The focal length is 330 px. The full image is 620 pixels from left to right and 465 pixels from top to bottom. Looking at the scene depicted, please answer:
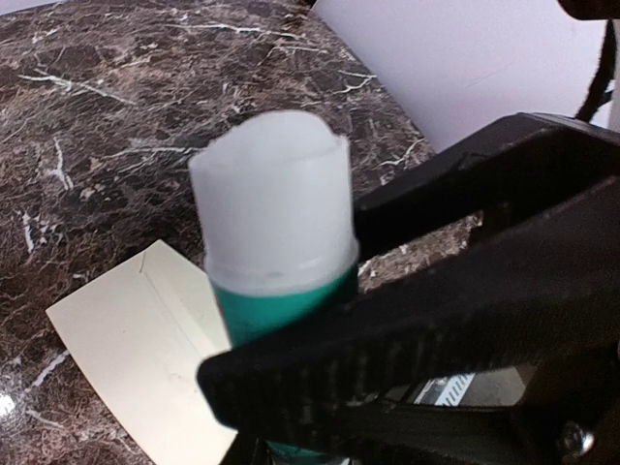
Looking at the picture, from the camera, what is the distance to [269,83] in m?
0.470

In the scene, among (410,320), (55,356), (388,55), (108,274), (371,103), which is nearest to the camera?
(410,320)

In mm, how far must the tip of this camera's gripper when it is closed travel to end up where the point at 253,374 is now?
60

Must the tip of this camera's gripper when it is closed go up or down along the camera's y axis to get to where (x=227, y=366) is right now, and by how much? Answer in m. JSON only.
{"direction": "up", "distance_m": 0.034}

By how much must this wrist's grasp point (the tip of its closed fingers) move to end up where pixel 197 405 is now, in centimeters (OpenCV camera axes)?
(-9.1, 9.1, 15.4)

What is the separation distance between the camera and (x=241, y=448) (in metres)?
0.062

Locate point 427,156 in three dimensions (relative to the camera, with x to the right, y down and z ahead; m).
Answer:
(0.249, -0.153, 0.615)

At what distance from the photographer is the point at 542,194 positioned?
6.3 cm

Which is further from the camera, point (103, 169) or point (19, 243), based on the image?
point (103, 169)

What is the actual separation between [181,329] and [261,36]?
0.506 metres

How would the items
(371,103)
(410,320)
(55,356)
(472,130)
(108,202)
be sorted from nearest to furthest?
(410,320), (55,356), (108,202), (371,103), (472,130)

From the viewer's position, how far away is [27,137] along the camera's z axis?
0.846 feet

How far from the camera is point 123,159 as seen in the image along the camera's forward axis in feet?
1.012

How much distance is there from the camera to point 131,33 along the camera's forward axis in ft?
1.251

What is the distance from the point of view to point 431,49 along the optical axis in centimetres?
61.9

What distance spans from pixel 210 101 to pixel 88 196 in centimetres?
20.4

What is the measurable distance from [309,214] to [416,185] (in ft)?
0.106

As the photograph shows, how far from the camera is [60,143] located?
0.905ft

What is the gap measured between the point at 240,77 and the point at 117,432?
46.1 centimetres

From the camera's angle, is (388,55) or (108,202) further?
(388,55)

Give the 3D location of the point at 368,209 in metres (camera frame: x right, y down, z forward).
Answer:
(0.013, -0.005, 0.066)

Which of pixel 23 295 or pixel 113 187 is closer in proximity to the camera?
pixel 23 295

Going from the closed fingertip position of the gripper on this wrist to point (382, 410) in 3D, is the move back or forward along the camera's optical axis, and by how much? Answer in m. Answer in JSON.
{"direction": "back", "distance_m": 0.038}

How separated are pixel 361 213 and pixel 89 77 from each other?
1.372 feet

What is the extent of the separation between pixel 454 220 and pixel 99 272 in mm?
285

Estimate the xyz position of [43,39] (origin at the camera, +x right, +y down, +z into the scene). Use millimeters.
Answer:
(-353, -266, 303)

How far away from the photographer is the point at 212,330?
0.284 m
